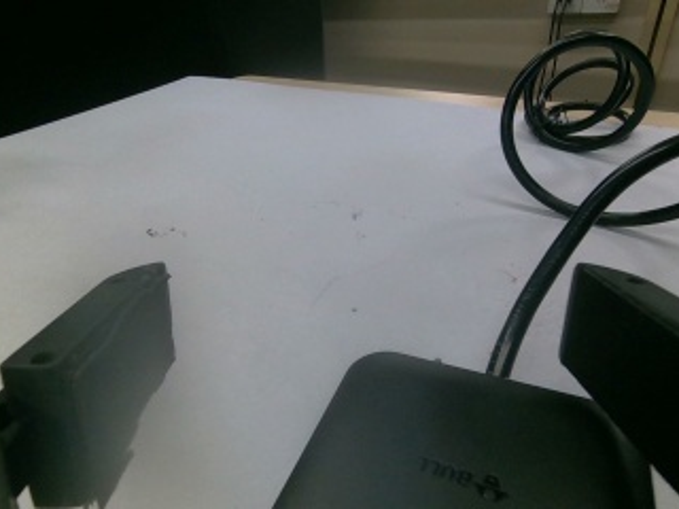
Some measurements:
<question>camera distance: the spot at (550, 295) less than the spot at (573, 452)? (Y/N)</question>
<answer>N</answer>
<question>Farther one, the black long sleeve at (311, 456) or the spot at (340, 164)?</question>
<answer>Not in this picture</answer>
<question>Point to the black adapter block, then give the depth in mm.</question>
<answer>(453, 440), 90 millimeters</answer>
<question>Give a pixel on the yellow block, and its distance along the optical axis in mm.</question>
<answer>Yellow block not visible</answer>
